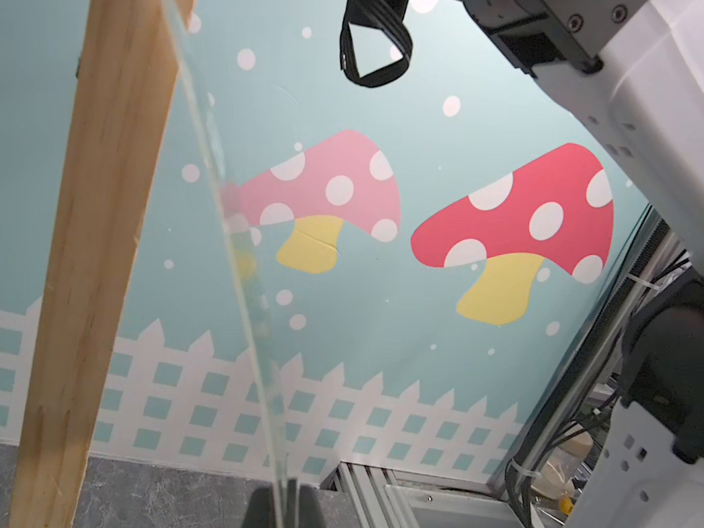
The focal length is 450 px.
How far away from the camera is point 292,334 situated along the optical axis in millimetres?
556

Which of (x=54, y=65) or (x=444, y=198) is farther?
(x=444, y=198)

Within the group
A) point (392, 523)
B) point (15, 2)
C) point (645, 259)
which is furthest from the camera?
point (645, 259)

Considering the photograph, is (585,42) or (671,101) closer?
(585,42)

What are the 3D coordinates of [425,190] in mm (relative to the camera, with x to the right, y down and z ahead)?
(80, -80, 537)

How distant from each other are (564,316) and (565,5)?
0.558m

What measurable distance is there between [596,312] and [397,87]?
0.432m

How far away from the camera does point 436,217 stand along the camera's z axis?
21.88 inches

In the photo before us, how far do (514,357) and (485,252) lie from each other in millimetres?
174

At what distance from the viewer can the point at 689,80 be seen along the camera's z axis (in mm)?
220

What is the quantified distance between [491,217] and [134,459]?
0.534 meters

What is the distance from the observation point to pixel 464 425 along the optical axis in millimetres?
712

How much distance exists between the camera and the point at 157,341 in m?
0.500

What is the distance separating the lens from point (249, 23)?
0.409m

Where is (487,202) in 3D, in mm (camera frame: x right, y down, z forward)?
(156, -69, 571)

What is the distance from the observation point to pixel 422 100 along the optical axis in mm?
495

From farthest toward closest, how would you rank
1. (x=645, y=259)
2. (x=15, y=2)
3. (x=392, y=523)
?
(x=645, y=259) > (x=392, y=523) > (x=15, y=2)

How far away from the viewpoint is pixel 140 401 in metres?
0.523

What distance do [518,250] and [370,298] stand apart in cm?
19.7

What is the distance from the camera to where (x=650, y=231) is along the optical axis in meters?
0.661

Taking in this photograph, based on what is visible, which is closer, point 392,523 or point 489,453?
point 392,523

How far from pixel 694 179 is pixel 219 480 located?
523mm

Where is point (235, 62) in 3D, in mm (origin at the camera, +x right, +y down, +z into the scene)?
(-113, -181, 417)
